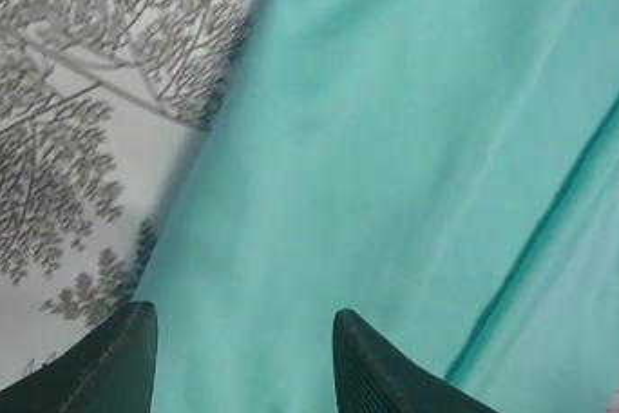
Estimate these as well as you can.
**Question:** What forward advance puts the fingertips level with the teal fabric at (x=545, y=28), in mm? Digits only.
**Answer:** 111

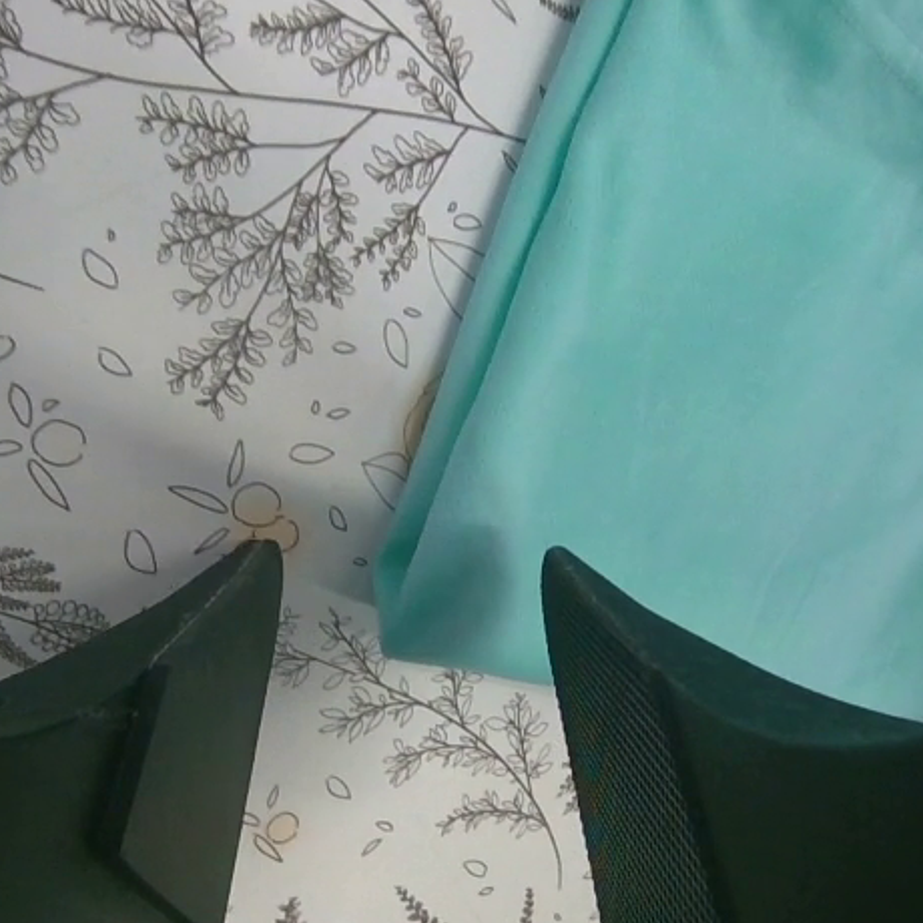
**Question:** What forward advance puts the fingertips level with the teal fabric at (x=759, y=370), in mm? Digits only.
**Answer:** 63

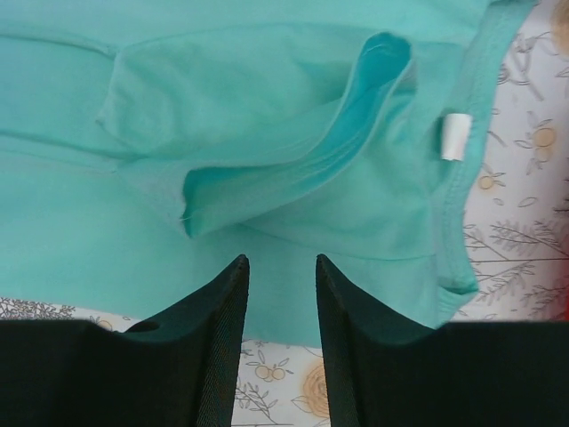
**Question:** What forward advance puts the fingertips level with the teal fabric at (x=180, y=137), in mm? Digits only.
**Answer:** 84

